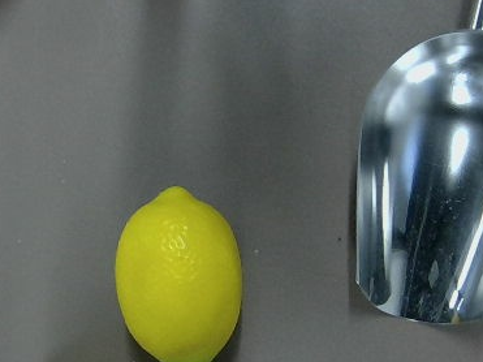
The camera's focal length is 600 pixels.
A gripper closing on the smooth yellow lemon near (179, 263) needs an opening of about 6.9 centimetres.
